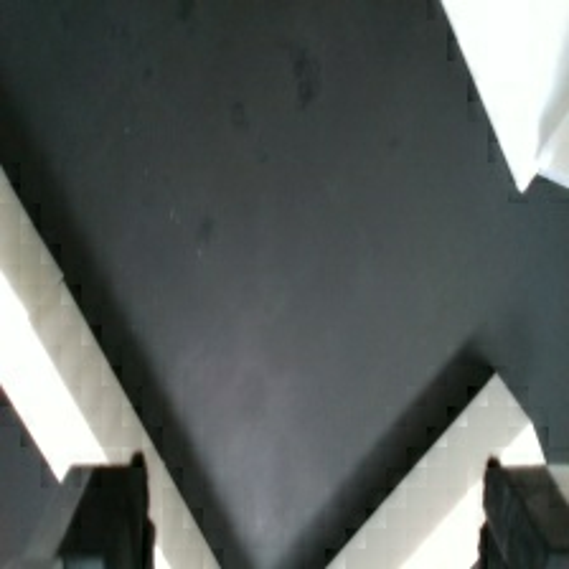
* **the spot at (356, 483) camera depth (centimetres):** 21.3
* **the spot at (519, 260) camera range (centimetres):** 19.8
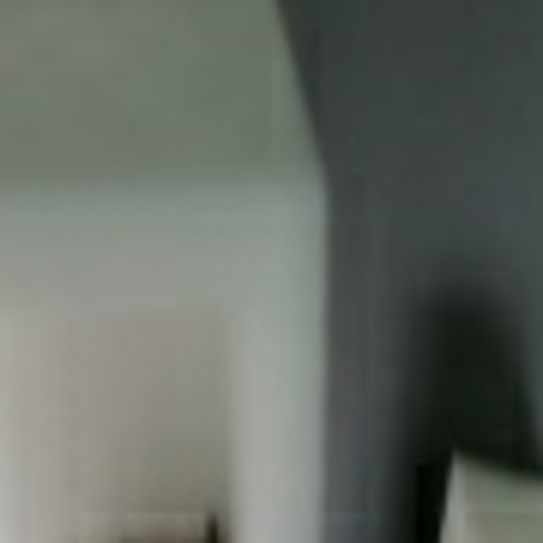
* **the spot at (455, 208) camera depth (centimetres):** 18.6
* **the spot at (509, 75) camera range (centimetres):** 18.1
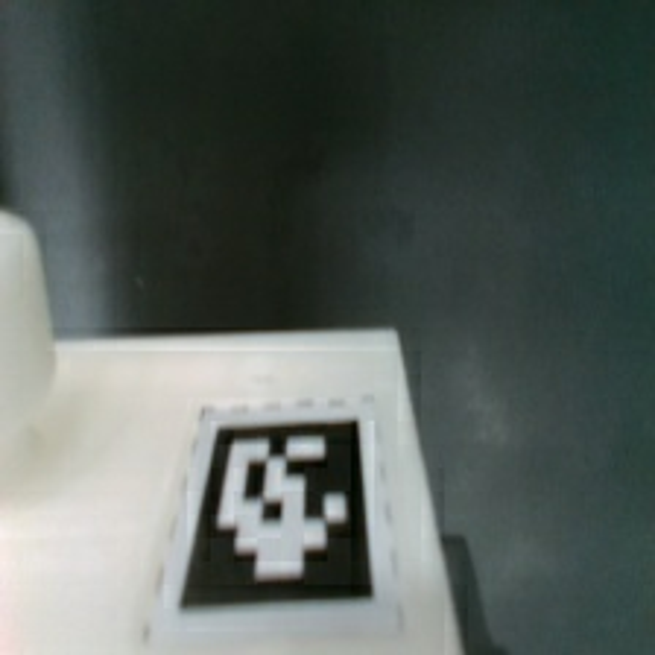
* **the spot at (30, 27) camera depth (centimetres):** 11.9
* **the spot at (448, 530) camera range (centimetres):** 15.0
